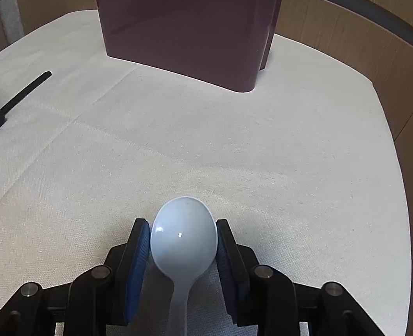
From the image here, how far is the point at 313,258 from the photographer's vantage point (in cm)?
12.5

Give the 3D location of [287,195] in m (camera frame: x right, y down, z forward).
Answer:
(0.053, 0.018, 0.150)

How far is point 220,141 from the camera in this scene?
0.17 metres

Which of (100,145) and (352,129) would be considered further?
(352,129)

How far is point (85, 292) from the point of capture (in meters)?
0.06

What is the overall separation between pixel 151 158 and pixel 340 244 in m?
0.14

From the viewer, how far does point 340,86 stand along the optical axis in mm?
256

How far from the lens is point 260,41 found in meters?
0.18

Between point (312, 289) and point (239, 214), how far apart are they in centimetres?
6.9

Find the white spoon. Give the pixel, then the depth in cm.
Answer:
(183, 244), 10.7 cm

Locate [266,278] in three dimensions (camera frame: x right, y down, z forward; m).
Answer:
(0.022, 0.038, 0.075)

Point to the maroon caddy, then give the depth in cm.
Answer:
[185, 20], 17.6 cm

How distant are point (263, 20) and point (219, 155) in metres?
0.11

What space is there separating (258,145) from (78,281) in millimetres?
145

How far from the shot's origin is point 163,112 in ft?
0.61

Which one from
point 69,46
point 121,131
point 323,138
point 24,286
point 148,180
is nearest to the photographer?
point 24,286

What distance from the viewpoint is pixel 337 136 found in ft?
0.64

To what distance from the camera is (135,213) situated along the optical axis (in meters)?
0.13
